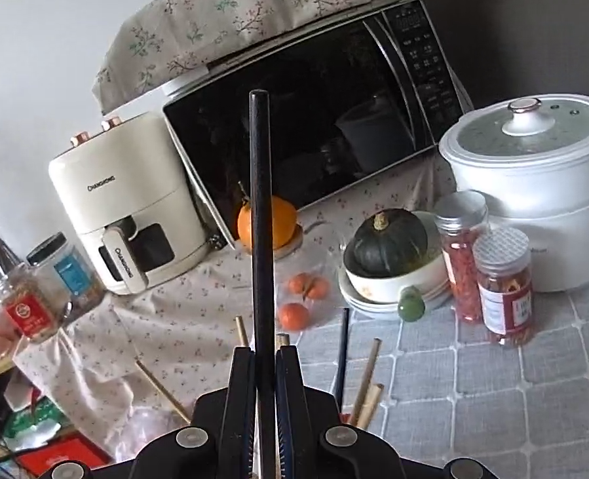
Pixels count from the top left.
> camera to pixel (61, 389) distance pls
69.7 centimetres
> Depth-wise, pixel (572, 139) or pixel (67, 306): which comes first?
pixel (572, 139)
> Which of the two, pixel (192, 89) or pixel (508, 427), is further from the camera?
pixel (192, 89)
> Find the distance between pixel (160, 17) and the camera.
48.0 centimetres
